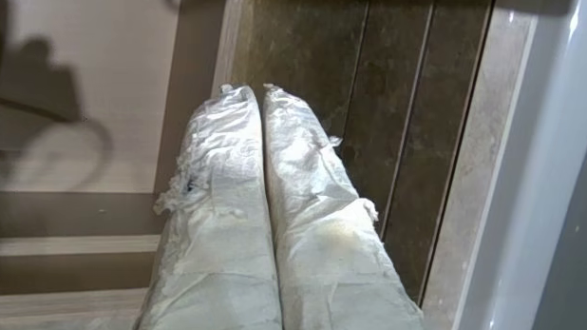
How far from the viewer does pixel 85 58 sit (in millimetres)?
603

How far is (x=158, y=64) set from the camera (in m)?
0.646

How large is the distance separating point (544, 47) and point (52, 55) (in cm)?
43.5

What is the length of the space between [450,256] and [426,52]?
0.161 metres

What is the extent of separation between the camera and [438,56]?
0.494m

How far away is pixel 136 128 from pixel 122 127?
0.016 m

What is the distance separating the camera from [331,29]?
2.013 feet

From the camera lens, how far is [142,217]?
63.5 centimetres

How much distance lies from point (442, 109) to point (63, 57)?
36.4cm

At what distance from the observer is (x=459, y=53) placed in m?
0.477

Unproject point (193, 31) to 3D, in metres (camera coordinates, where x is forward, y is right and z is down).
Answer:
(0.608, -0.102, -0.134)

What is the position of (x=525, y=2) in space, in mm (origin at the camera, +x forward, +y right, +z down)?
(457, 162, -115)

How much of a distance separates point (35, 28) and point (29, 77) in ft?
0.162

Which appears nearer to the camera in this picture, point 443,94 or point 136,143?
point 443,94

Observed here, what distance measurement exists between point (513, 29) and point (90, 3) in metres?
0.385

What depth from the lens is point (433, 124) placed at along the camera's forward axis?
0.499 metres

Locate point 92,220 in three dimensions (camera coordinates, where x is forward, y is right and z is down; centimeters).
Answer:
(59.9, -20.3, 5.6)

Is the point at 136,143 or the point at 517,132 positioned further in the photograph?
the point at 136,143

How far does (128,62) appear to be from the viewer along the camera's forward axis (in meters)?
0.627

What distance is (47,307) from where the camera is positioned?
48.4 centimetres
